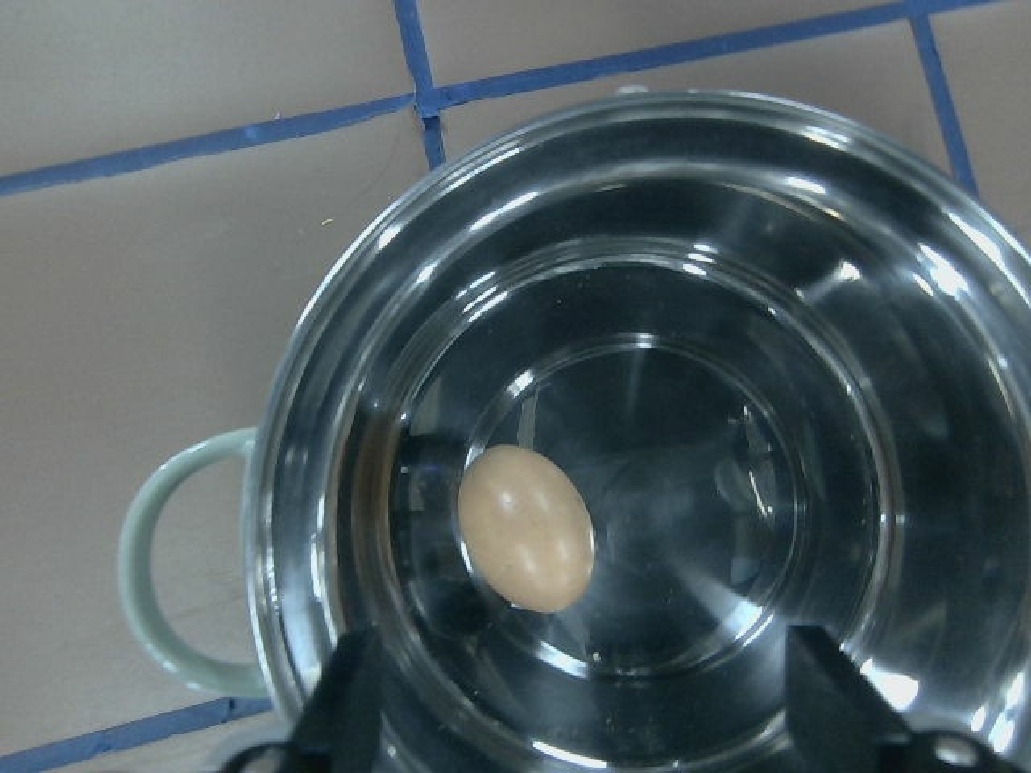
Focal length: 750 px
Q1. For a two-finger grasp, how wide is the egg, in m?
A1. 0.060

Q2. How far back from the lens is the pot, in m?
A2. 0.267

Q3. Report the point-to-point distance between the egg @ (524, 519) and the pot @ (717, 298). In m, please.
A3. 0.104

